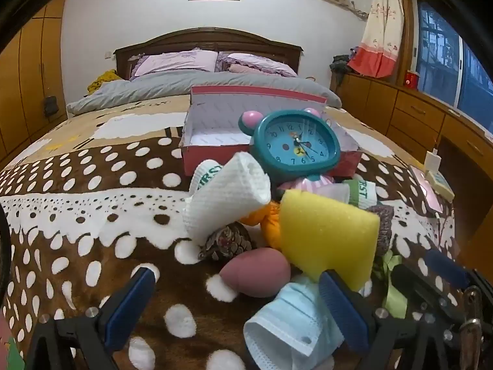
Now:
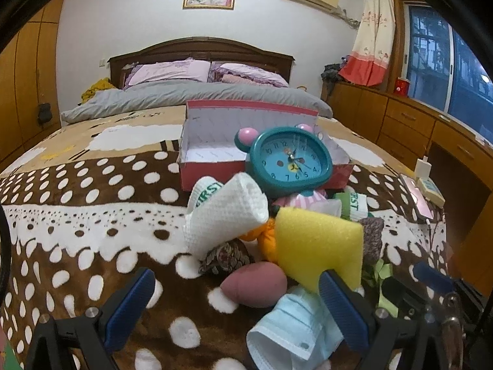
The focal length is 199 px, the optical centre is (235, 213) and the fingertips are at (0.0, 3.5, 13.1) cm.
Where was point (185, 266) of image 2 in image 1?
[184, 251]
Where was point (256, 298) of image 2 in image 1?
[257, 287]
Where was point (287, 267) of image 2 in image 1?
[291, 255]
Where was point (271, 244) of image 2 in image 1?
[275, 229]
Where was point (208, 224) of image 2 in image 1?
[207, 207]
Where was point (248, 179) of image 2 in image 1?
[249, 159]
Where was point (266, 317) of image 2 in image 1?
[266, 307]
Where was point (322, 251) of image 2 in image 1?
[328, 239]
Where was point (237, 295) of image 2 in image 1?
[237, 283]
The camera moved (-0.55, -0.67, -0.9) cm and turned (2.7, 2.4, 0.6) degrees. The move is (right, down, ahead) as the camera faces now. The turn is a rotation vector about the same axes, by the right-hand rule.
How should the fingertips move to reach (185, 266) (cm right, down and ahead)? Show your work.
Match in image 1: (184, 251)
Lens distortion: too large to triangulate
Depth by eye ≈ 18.0 cm
Right of the camera ≈ -4.8 cm
Down from the camera ≈ 5.0 cm
Offset = (right, down, depth) − fingertips = (-4.8, 5.0, 18.0) − (0.0, 3.5, 13.1) = (-4.8, 1.5, 4.9) cm
Would the fingertips close on that exact spot? no
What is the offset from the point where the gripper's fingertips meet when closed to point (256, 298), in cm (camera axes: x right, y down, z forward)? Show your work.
Match in image 1: (257, 287)
Lens distortion: small
Corrected for the turn = (257, 287) rotated by (-2.7, -2.4, -0.6) degrees = (250, 297)
Shift in x = 250 − 256 = -6 px, too small to triangulate
Depth by eye ≈ 14.2 cm
Right of the camera ≈ 1.6 cm
Down from the camera ≈ 6.6 cm
Offset = (right, down, depth) − fingertips = (1.6, 6.6, 14.2) − (0.0, 3.5, 13.1) = (1.6, 3.1, 1.1) cm
Would the fingertips close on that exact spot? no
